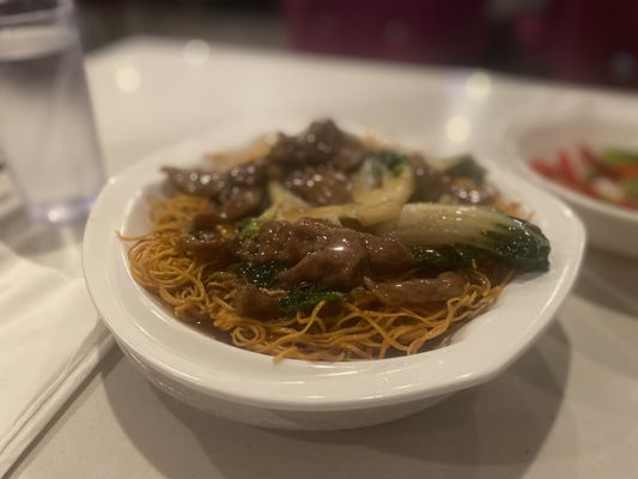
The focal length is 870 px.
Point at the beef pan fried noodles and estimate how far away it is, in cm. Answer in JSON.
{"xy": [334, 249], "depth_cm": 44.4}
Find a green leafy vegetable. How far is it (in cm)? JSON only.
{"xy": [471, 232], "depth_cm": 46.2}
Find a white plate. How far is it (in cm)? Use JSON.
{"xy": [310, 380], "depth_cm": 39.1}
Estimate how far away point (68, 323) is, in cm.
47.8
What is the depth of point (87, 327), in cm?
47.5
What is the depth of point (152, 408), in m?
0.449
